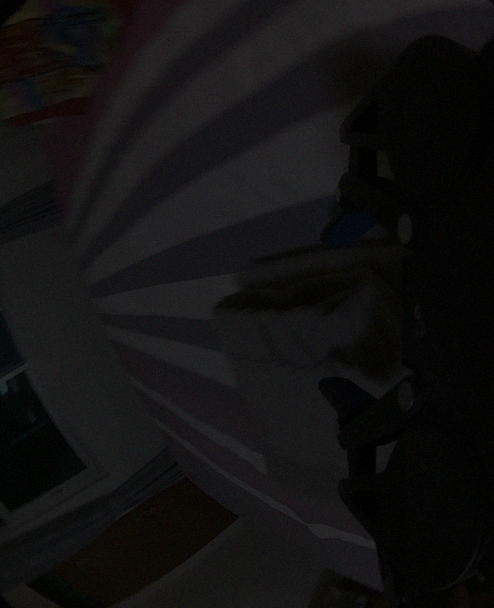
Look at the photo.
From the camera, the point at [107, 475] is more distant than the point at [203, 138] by 118 cm.
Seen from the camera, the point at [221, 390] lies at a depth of 42 cm.
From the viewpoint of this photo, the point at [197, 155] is 24 cm away.
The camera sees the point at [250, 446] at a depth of 44 cm.
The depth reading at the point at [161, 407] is 78 cm.
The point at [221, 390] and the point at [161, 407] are 47 cm apart.
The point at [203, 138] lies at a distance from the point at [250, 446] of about 46 cm.
